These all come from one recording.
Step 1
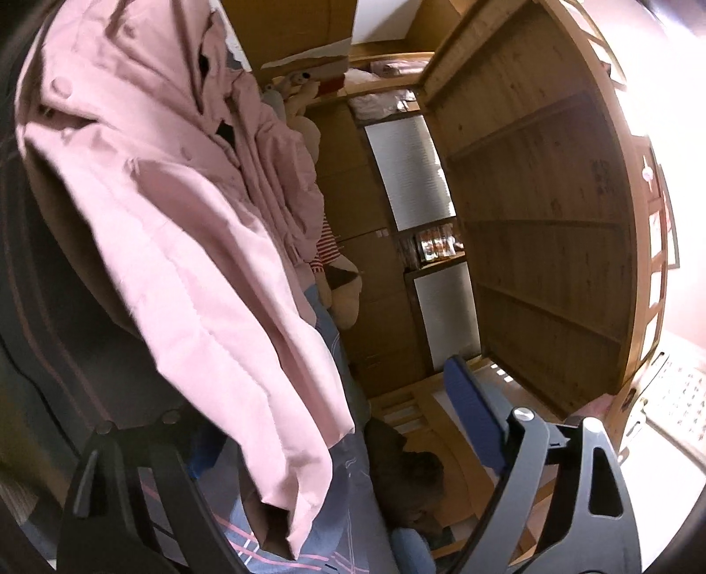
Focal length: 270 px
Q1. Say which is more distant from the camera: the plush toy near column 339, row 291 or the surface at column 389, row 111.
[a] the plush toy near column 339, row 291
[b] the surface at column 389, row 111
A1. [b]

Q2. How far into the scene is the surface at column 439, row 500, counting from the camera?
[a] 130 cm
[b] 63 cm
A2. [b]

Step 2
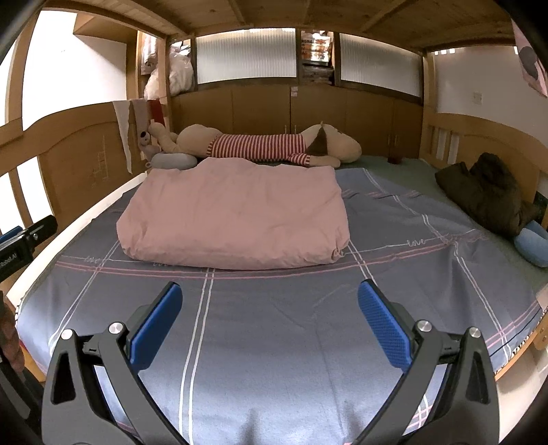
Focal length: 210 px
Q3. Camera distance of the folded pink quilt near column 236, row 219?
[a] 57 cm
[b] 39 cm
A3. [b]

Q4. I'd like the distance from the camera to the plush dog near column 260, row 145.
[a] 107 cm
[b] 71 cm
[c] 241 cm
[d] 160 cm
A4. [a]

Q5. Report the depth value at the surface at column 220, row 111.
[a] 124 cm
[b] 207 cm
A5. [a]

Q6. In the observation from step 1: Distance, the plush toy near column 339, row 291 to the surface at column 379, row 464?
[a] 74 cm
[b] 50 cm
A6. [a]

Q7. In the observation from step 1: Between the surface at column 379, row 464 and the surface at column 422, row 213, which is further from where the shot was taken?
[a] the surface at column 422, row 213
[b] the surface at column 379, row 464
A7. [a]

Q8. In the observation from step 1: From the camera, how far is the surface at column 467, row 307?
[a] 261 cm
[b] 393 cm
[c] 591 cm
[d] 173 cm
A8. [d]

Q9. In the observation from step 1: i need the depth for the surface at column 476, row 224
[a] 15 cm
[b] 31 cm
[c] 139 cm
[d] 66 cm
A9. [c]

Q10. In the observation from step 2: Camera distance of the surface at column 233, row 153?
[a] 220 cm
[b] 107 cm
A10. [b]

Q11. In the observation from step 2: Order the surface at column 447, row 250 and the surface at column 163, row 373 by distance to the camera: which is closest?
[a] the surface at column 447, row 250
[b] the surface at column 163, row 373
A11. [b]

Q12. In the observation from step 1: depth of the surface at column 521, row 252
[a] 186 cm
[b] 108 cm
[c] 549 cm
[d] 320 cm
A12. [b]

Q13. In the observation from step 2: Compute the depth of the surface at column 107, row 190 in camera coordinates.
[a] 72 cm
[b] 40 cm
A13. [a]

